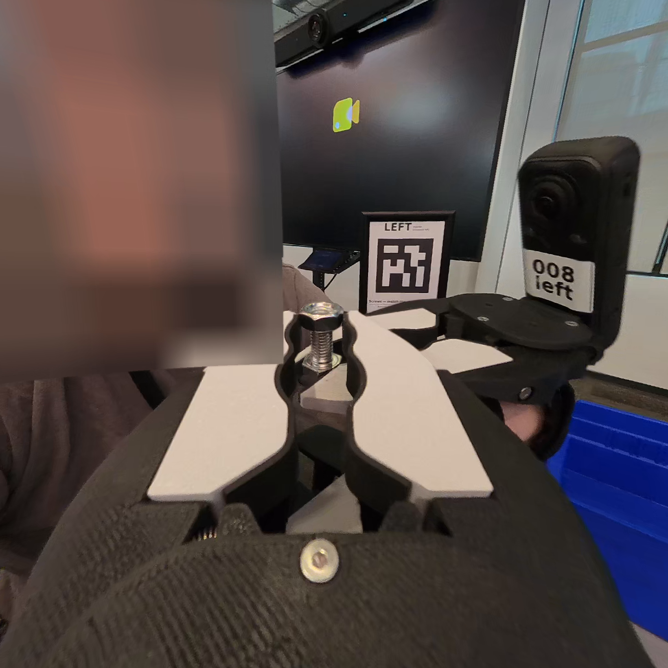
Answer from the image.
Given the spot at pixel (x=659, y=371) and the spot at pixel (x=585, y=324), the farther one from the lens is the spot at pixel (x=659, y=371).
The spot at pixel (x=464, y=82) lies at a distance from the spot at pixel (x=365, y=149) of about 0.48 metres.
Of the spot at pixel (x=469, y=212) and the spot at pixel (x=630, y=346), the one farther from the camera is the spot at pixel (x=630, y=346).
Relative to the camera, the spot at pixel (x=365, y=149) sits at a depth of 1.57 metres.
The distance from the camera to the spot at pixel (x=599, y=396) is 2.17 metres.
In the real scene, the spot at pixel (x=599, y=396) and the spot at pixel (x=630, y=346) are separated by 0.44 metres, point to point.
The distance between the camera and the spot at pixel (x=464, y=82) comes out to 1.24 metres.
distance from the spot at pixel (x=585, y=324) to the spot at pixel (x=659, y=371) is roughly 2.83 metres
